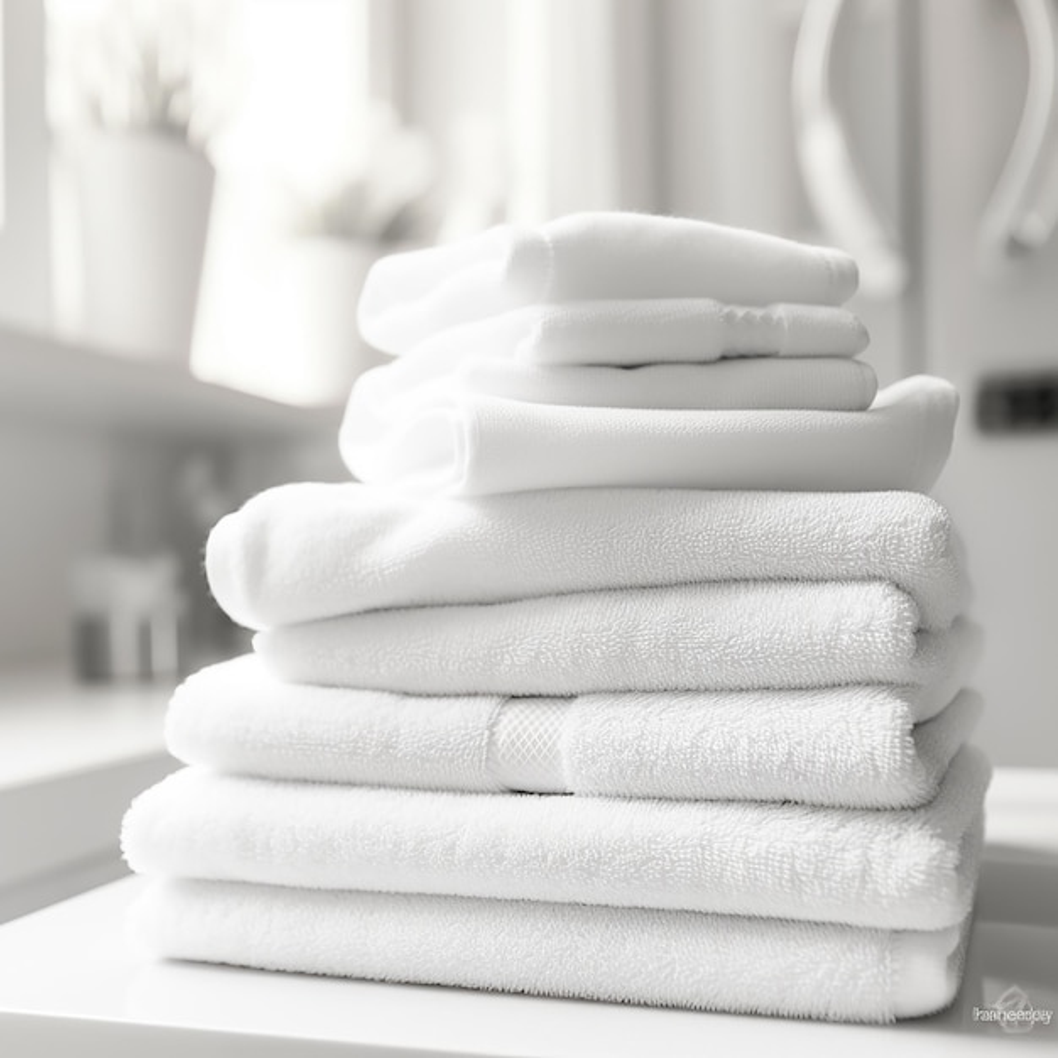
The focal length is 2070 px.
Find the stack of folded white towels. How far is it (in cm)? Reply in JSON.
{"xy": [597, 648], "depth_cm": 74.7}
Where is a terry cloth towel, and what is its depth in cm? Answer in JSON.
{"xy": [575, 849], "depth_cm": 73.0}
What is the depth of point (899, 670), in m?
0.71
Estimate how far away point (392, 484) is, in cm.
84.8
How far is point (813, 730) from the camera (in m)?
0.71
